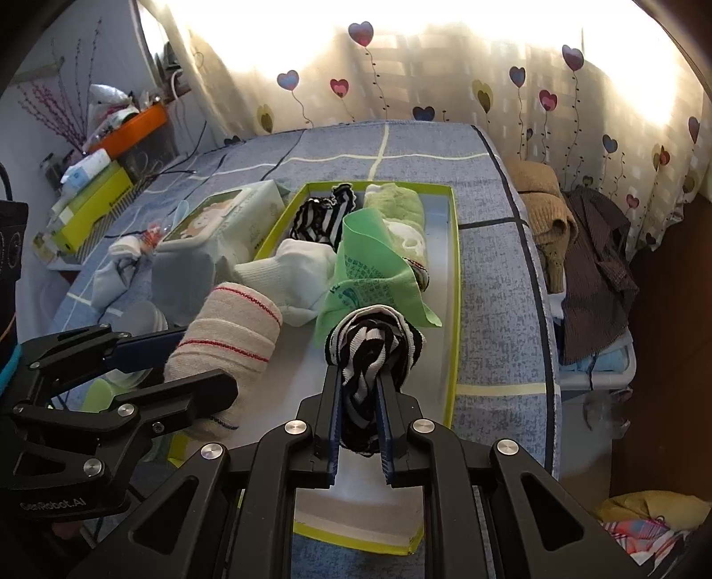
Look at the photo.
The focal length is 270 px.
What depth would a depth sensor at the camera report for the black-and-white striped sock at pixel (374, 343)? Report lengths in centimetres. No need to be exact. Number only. 12
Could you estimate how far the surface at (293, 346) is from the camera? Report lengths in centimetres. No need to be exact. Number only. 19
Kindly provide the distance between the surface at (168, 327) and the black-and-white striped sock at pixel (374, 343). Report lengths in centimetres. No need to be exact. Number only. 17
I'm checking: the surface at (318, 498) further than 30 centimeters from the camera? No.
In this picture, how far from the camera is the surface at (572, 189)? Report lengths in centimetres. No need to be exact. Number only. 51
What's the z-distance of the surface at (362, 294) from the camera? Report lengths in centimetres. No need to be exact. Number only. 17
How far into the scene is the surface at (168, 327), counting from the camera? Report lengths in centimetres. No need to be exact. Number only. 18
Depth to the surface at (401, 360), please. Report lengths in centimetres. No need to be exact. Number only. 12
